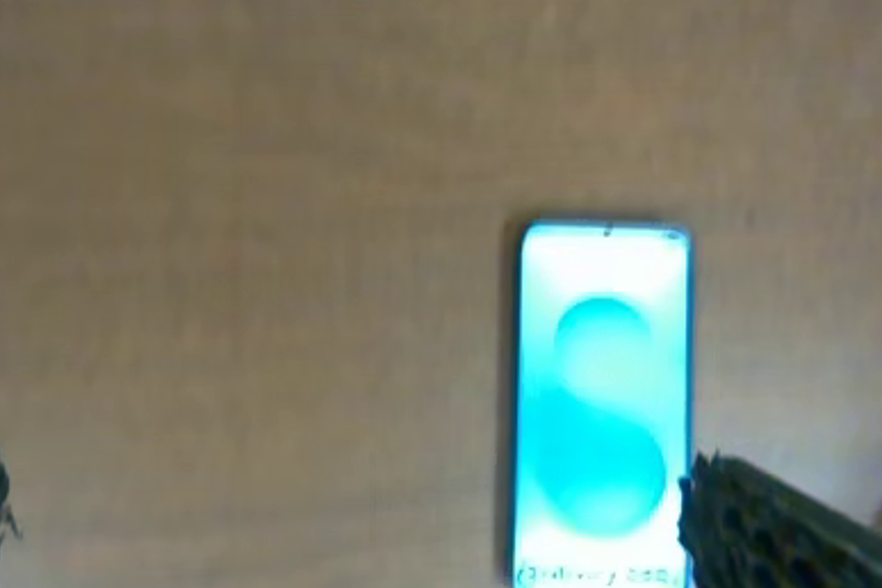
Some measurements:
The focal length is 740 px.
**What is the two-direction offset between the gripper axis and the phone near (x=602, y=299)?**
Right 10.4 centimeters; down 9.4 centimeters

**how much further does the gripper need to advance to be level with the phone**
20.0 centimeters

